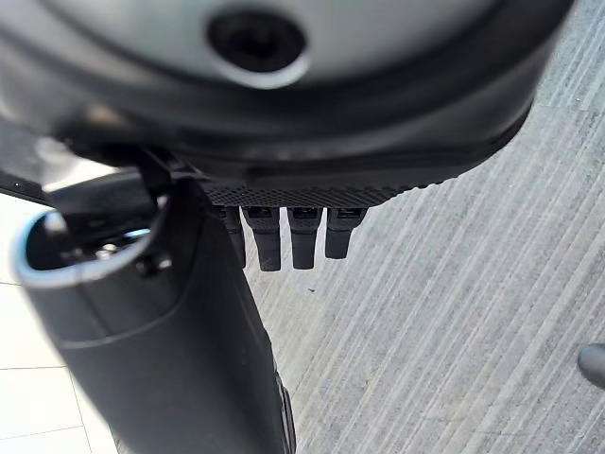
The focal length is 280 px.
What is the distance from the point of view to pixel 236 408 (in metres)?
0.063

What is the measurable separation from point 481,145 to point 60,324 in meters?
0.083

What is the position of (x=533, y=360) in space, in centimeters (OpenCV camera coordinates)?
(44.2, 23.5, 54.0)

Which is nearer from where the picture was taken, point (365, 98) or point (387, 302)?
point (365, 98)

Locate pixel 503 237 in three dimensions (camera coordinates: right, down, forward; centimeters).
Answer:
(42.7, 0.2, 60.2)

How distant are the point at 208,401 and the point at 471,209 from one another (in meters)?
0.724

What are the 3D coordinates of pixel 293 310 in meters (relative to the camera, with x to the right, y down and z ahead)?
(-0.024, 0.243, 0.944)

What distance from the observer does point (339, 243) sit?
15.9cm

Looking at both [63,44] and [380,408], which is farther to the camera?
[380,408]

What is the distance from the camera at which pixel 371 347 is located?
2.485 feet

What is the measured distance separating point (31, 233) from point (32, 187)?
0.090ft

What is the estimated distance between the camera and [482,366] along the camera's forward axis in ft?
1.945

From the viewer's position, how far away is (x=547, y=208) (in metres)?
0.563

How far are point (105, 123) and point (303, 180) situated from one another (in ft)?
0.126

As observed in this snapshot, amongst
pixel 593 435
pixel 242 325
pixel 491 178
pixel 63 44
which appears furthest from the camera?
pixel 491 178

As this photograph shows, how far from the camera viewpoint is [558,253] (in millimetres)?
542

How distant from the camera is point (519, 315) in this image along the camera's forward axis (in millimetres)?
565

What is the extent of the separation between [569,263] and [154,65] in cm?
71.8

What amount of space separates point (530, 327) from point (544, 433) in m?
0.188

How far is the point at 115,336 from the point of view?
0.141ft

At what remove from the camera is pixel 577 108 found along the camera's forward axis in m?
0.555

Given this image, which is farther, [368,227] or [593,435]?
[368,227]

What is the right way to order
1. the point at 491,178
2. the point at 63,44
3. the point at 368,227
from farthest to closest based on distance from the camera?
1. the point at 368,227
2. the point at 491,178
3. the point at 63,44
